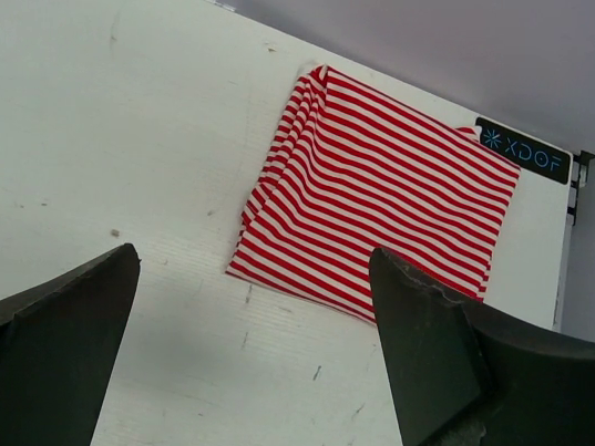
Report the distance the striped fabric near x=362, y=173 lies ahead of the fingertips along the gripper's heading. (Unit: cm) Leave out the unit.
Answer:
17
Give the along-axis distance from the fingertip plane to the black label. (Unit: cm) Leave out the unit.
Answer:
23
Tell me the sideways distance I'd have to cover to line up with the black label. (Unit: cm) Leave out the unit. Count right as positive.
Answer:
27
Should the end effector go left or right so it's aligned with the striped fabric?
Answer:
right
